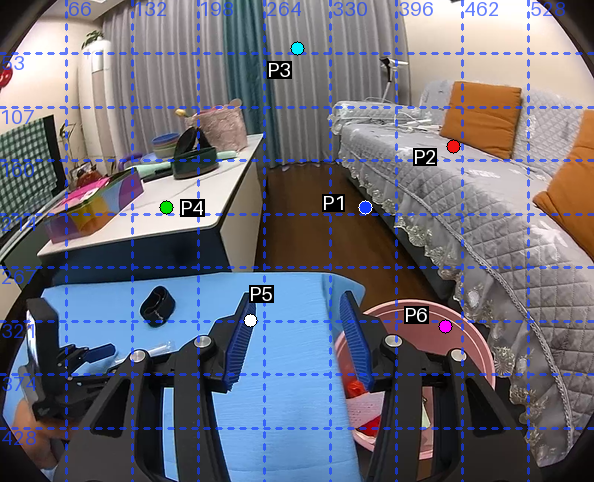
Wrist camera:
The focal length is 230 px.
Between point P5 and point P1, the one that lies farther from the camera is point P1.
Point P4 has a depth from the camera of 38.6 centimeters.
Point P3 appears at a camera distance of 145.3 centimeters.
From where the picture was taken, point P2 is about 76.1 centimeters away.
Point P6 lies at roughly 29.9 centimeters from the camera.
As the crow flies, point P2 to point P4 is 107.2 centimeters.
